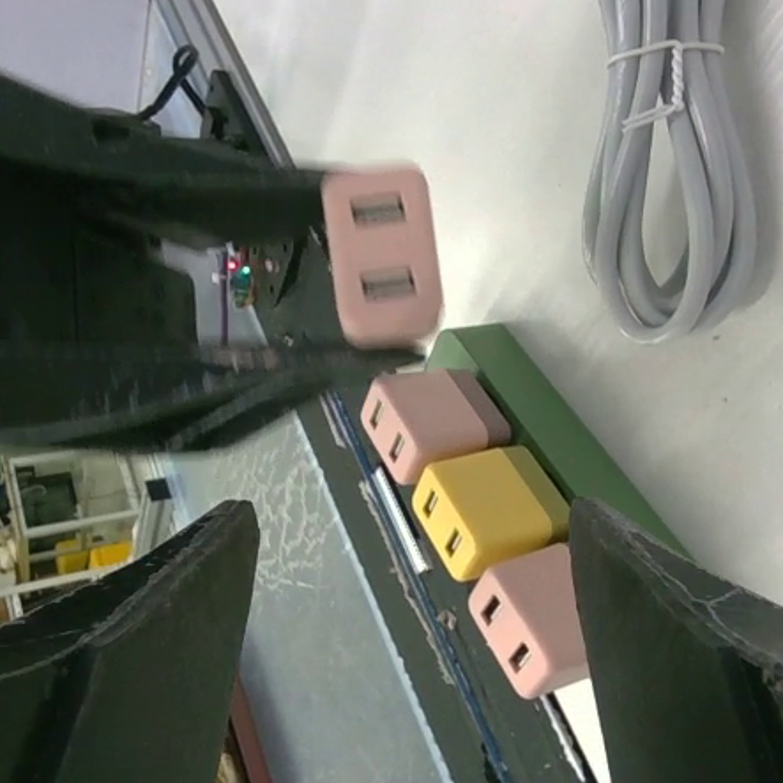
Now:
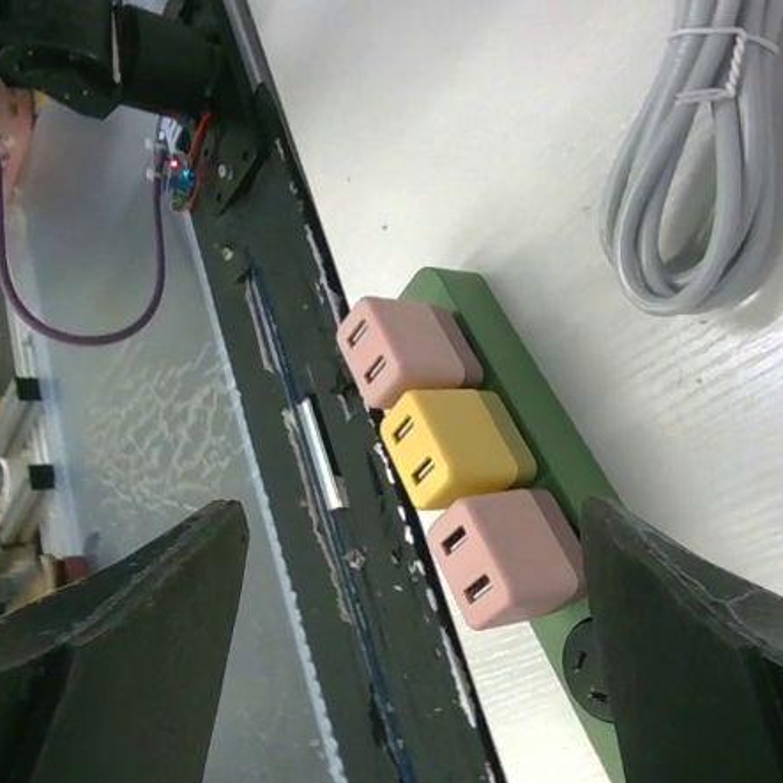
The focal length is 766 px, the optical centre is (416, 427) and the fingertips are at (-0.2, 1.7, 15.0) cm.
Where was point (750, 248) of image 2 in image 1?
[737, 256]
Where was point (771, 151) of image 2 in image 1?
[738, 150]
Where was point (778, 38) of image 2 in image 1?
[721, 35]
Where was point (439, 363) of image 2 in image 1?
[458, 429]
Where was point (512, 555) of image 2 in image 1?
[546, 619]
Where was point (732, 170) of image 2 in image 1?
[697, 182]
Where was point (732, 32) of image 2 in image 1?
[666, 46]
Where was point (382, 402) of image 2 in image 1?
[410, 477]
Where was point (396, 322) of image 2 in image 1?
[409, 397]
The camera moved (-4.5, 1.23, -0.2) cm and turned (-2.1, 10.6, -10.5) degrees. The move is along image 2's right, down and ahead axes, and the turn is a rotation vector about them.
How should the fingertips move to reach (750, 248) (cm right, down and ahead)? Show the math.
Same point in image 1: (737, 256)
Lens distortion: small
With the camera's turn undone = (737, 256) rotated by (2.1, -10.6, 10.5) degrees = (609, 283)
Parallax in x = 609 − 750 = -141 px
Pixels from centre = 609 − 416 = 193 px
Depth = (focal length × move right − pixels from centre × move ahead) / parallax = (766 × (-4.5) − 193 × (-0.2)) / (-141) = (-3447 − (-38.6)) / (-141) = -3408.4 / (-141) = 24.2 cm
Right of the camera = (x − centre x) × depth / focal length = (750 − 416) × 24.2 / 766 = 10.6 cm
Down from the camera = (y − centre y) × depth / focal length = (248 − 427) × 24.2 / 766 = -5.7 cm
Offset = (right, down, depth) − fingertips = (10.6, -5.7, 24.2) − (-0.2, 1.7, 15.0) = (10.8, -7.4, 9.2) cm
Between the fingers? no
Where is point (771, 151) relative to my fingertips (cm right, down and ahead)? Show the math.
Same point in image 1: (738, 150)
Lens distortion: small
With the camera's turn undone = (738, 150) rotated by (2.1, -10.6, 10.5) degrees = (629, 184)
Parallax in x = 629 − 771 = -142 px
Pixels from centre = 629 − 416 = 213 px
Depth = (focal length × move right − pixels from centre × move ahead) / parallax = (766 × (-4.5) − 213 × (-0.2)) / (-142) = (-3447 − (-42.6)) / (-142) = -3404.4 / (-142) = 24.0 cm
Right of the camera = (x − centre x) × depth / focal length = (771 − 416) × 24.0 / 766 = 11.1 cm
Down from the camera = (y − centre y) × depth / focal length = (151 − 427) × 24.0 / 766 = -8.6 cm
Offset = (right, down, depth) − fingertips = (11.1, -8.6, 24.0) − (-0.2, 1.7, 15.0) = (11.3, -10.3, 9.0) cm
Between the fingers? no
